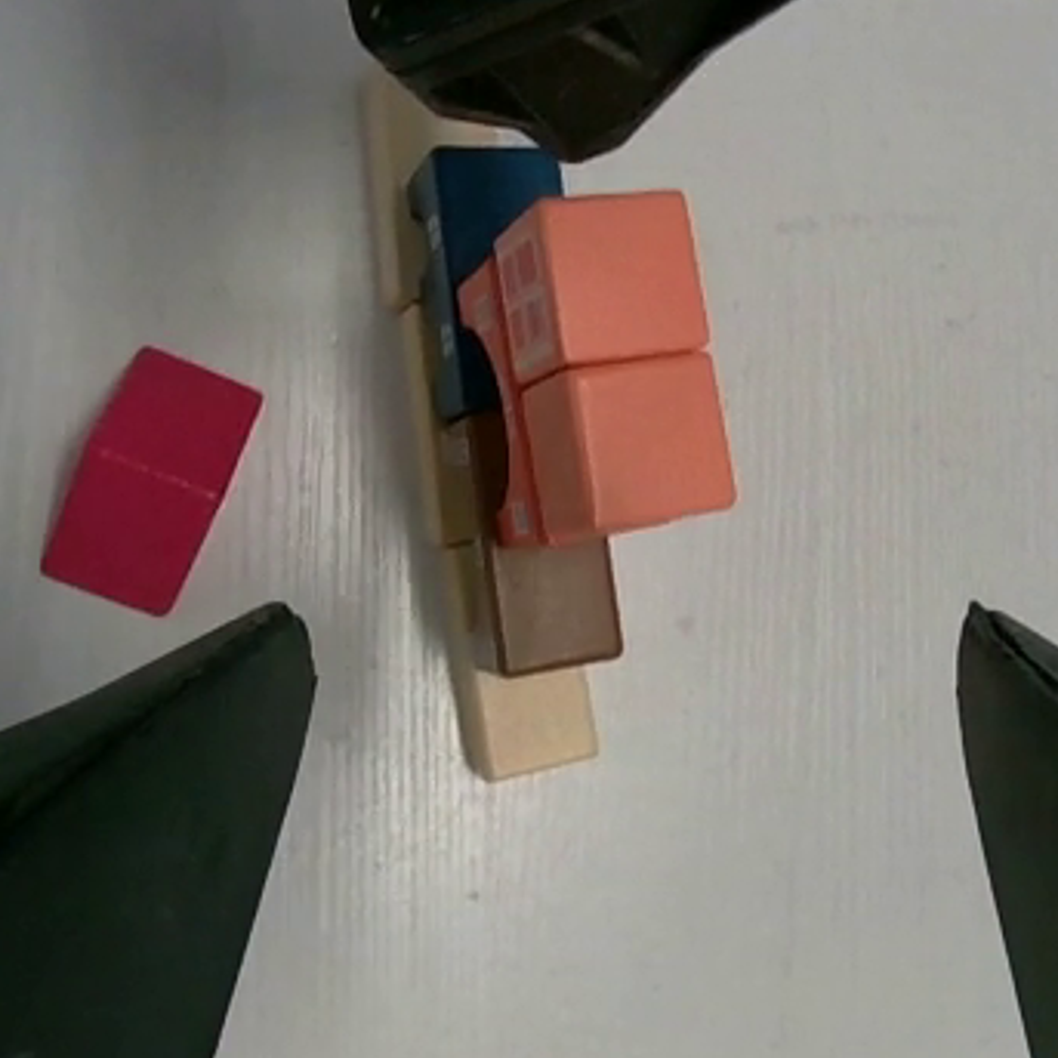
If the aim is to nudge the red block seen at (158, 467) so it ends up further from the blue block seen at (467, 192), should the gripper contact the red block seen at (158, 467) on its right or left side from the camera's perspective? Right.
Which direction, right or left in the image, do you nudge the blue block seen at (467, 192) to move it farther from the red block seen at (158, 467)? Right.
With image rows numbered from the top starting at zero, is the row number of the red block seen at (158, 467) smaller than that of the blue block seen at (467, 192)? No.
